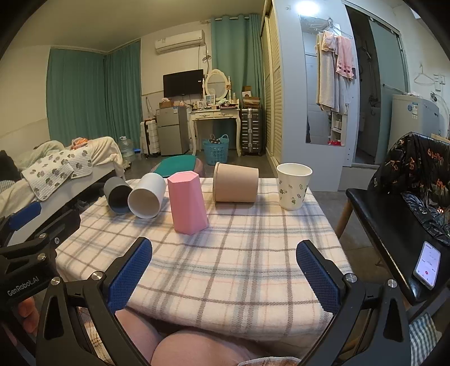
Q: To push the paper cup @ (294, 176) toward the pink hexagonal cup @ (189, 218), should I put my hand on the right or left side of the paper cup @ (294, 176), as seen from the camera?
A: Right.
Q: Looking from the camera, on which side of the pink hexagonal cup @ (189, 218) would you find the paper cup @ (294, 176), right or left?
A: Right.
